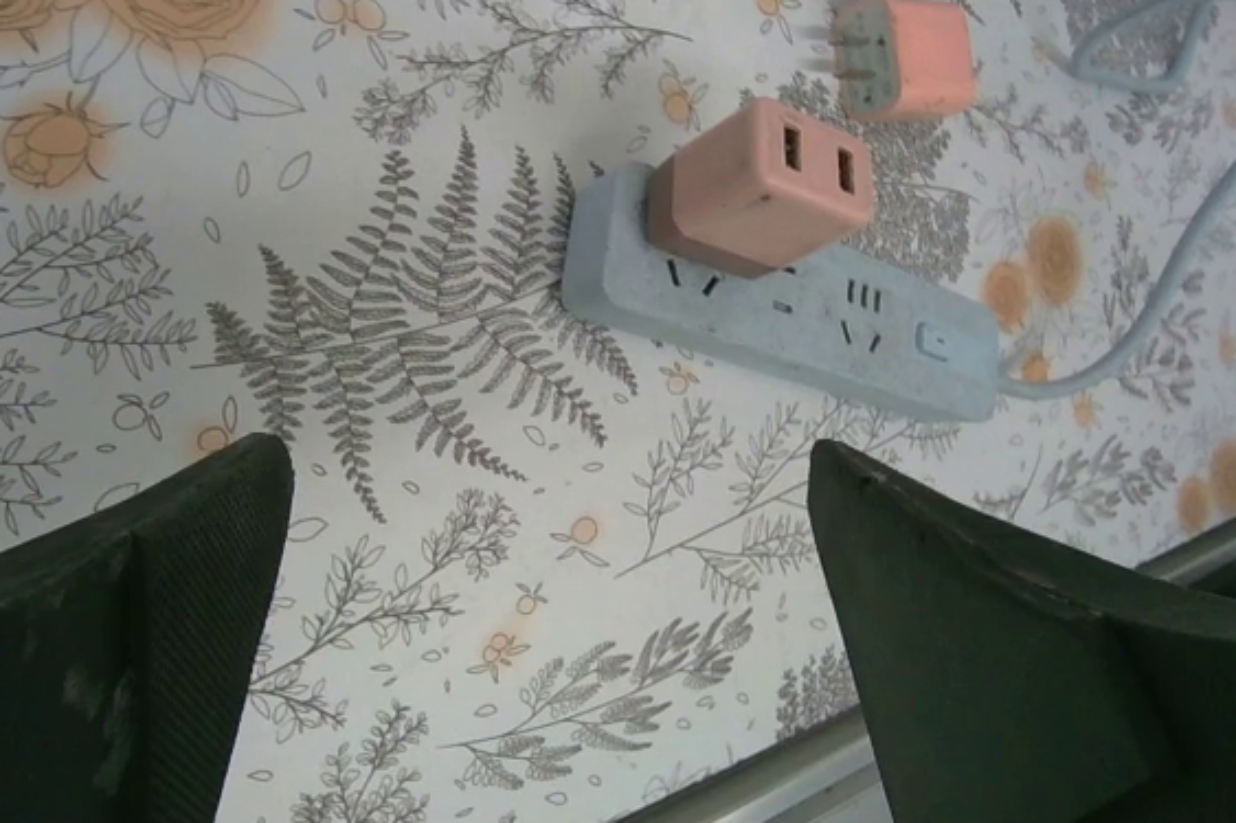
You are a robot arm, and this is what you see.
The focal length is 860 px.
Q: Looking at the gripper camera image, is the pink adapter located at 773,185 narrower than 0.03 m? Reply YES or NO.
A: NO
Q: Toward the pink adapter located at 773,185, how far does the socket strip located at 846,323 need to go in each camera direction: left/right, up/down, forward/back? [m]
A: Left: 0.044 m, up: 0.031 m and back: 0.075 m
